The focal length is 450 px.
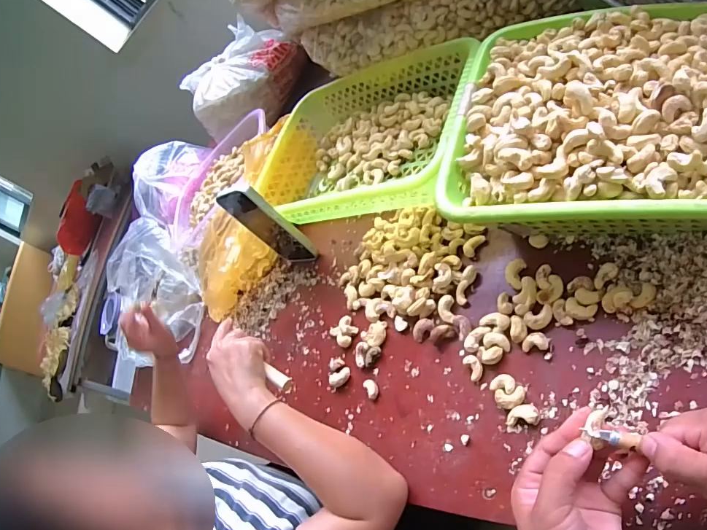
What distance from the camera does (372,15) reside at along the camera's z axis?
60.0 centimetres

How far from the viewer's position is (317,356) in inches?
21.44

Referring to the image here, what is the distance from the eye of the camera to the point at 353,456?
36.9 centimetres

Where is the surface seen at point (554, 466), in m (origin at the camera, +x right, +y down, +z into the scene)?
(0.109, 0.114, 0.215)

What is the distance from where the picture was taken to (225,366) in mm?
411

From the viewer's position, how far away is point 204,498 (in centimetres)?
42.8

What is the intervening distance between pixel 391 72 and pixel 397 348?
390mm

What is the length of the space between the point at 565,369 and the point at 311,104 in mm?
569

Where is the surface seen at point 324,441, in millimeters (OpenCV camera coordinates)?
(-32, 151, 374)

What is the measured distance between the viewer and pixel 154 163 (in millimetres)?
1026

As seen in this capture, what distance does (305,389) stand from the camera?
21.19 inches

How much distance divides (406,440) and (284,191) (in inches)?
16.37

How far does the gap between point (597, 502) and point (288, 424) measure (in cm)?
26.5

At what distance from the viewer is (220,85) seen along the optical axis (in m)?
0.89

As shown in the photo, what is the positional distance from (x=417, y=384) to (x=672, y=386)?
0.24 m

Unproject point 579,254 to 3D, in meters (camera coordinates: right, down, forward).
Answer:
(0.202, -0.013, 0.370)

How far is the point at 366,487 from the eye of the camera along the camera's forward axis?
35.2 centimetres
